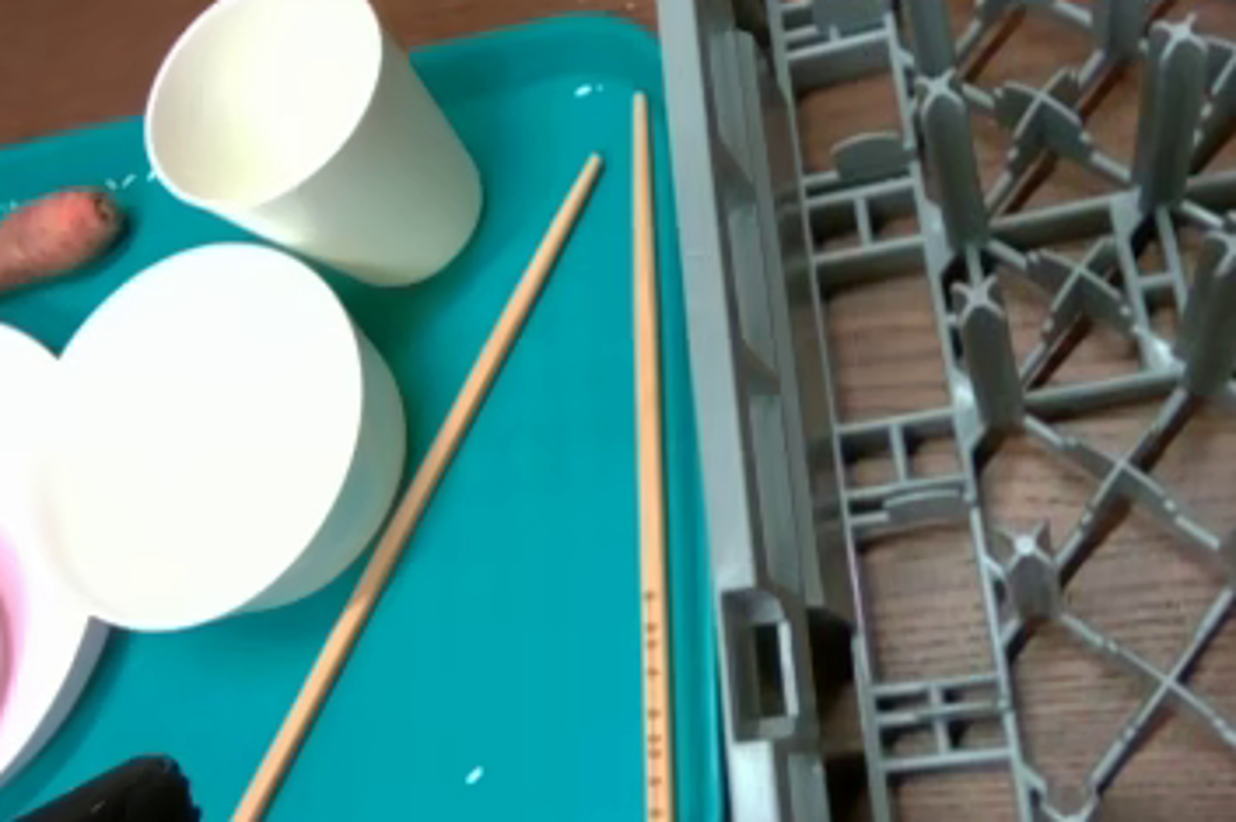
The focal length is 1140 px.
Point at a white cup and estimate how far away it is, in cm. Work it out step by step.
Location: (351, 162)
Opposite edges: (274, 238), (377, 19)
Size in the image = √((377 − 274)² + (238 − 19)²) = 242 px
Actual size ≈ 7.2 cm
Depth = focal length × actual size / size in the image = 1140 × 7.2 / 242 = 33.9 cm
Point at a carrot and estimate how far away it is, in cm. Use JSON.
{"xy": [57, 232], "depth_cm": 41.1}
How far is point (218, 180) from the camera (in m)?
0.346
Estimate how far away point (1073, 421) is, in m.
0.309
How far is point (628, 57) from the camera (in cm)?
38.3
